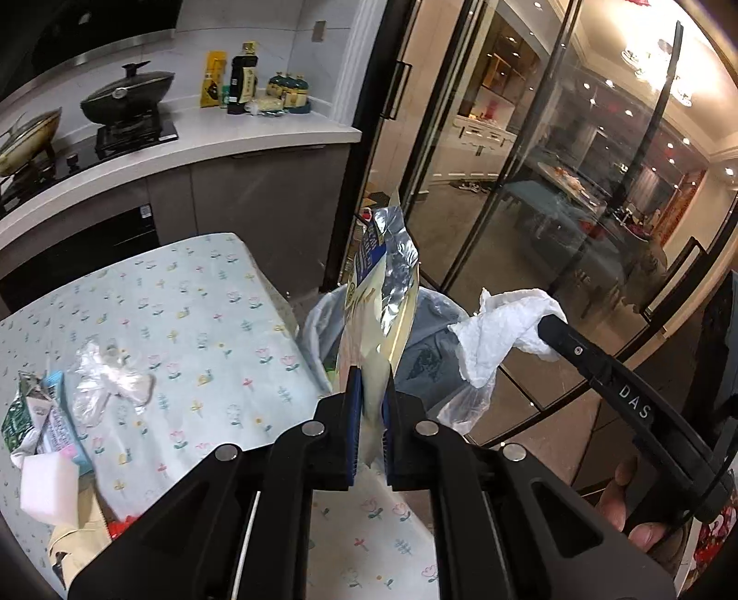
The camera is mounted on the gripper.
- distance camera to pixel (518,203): 57.4 cm
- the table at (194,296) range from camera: 32.1 cm
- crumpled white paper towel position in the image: (501,330)
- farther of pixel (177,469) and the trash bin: The trash bin
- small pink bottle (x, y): Small pink bottle not visible
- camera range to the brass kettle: Not in frame
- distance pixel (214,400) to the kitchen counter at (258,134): 65.5 cm
